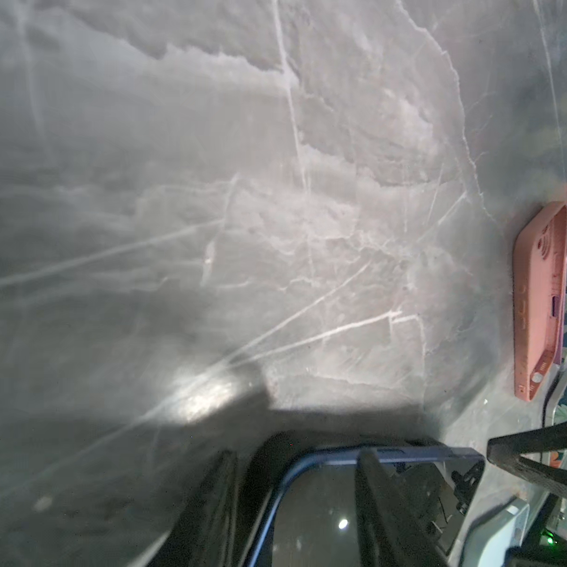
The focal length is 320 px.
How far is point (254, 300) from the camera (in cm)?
9.4
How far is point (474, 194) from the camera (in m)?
0.172
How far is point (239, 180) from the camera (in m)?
0.085
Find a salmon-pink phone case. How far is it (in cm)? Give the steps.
Location: (550, 261)
Edges: (533, 398), (542, 209)
Apparent size = sqrt((542 - 533)**2 + (398 - 209)**2) = 189 px
Actual size ~ 15.9 cm
Distance = focal length * actual size / apparent size = 320 * 15.9 / 189 = 26.9 cm
